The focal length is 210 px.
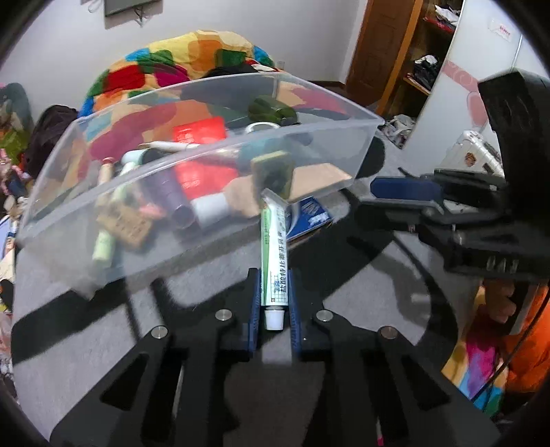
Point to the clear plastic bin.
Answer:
[344,151]

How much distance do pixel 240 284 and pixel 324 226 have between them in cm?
7.5

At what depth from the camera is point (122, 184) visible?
0.072 m

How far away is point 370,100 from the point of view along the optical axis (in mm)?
1768

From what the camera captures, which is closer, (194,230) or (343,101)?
(194,230)

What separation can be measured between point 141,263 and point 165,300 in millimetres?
30

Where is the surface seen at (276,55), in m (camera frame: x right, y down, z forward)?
(0.010, -1.517, 1.490)

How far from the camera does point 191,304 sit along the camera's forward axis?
4.42 inches

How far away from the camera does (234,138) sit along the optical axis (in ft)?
0.307

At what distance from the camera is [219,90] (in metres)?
0.199

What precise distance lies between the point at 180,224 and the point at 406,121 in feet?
5.537

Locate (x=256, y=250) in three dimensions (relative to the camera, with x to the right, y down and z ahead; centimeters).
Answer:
(-1.2, 1.9, 14.1)

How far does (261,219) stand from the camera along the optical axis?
141 mm

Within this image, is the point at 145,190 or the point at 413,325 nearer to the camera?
the point at 145,190

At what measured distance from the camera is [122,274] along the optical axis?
0.112 metres

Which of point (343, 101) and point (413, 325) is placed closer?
point (413, 325)

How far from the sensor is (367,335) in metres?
0.066

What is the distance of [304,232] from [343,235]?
32 mm
